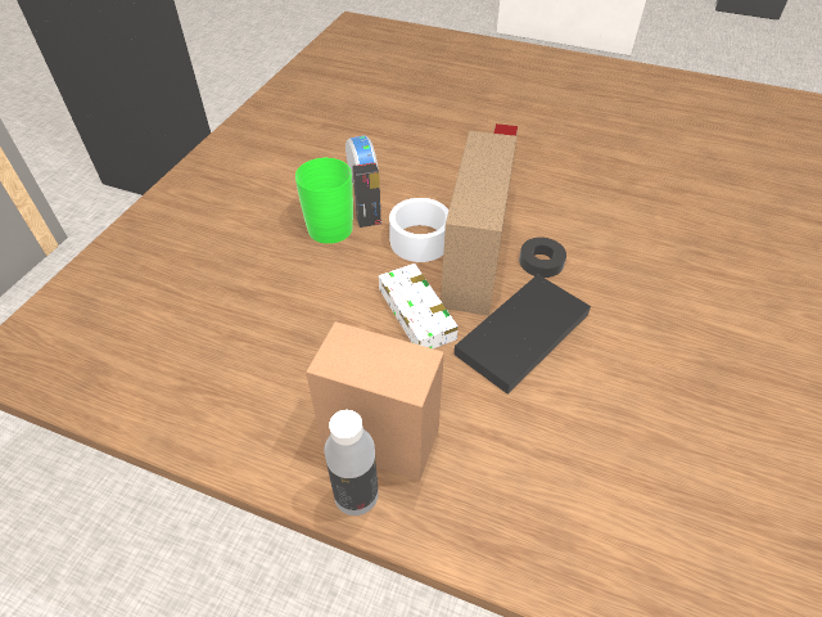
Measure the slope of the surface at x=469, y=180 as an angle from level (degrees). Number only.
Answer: 0
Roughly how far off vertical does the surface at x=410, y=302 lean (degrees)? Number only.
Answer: 90
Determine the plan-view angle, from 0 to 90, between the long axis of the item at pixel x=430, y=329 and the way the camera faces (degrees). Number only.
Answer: 26
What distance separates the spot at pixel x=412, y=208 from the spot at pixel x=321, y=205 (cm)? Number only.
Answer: 14.7
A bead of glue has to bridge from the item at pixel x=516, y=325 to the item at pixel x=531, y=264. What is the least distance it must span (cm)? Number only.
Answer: 1.4
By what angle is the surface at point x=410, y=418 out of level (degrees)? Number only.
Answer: 90
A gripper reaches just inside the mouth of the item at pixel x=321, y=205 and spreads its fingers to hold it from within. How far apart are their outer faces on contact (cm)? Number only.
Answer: 7.9
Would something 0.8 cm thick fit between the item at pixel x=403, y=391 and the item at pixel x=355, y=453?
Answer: yes
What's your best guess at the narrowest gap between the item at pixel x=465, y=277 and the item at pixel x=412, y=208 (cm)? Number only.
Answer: 0.8
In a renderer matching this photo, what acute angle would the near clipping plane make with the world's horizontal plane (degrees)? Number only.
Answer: 41
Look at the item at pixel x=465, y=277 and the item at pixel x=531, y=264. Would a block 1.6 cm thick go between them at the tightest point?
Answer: yes
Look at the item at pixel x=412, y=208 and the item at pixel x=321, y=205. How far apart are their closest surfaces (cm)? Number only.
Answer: 5.9
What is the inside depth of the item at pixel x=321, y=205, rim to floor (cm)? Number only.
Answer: 10.1
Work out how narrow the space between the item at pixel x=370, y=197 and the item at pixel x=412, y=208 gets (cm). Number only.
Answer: 2.6
